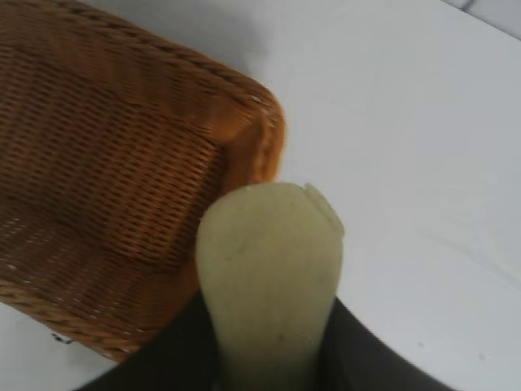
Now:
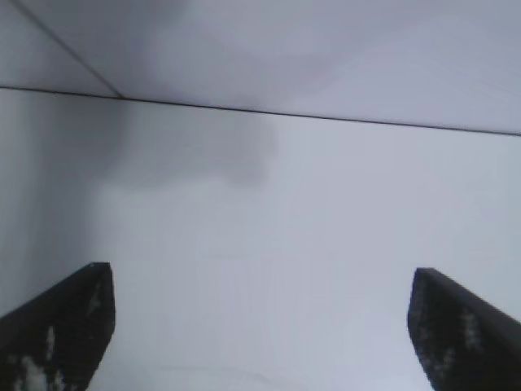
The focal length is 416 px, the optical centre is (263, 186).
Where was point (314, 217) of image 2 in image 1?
out of view
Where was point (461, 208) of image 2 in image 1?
out of view
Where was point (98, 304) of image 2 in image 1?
on the gripper
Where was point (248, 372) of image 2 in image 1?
[500, 249]
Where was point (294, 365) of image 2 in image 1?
out of view
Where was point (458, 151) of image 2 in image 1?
out of view
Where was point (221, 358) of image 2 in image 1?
[484, 231]
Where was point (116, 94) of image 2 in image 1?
out of view
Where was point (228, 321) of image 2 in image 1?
[500, 206]
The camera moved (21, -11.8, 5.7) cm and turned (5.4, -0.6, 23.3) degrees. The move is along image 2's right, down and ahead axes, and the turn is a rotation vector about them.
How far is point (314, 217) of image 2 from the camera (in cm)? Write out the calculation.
Same point in image 1: out of view, so can't triangulate
Depth by eye ≈ 28.1 cm
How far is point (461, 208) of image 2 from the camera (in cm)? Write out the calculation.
Same point in image 1: out of view, so can't triangulate
Depth by eye ≈ 28.0 cm
